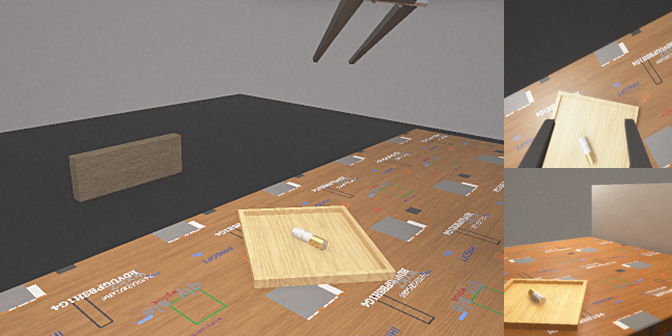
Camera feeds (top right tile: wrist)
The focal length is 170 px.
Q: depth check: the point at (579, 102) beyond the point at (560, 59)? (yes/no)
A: No
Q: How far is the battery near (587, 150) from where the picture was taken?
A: About 32.0 cm
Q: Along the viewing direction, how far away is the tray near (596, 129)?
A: About 34.2 cm
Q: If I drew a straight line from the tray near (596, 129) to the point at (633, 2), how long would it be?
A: About 138.7 cm
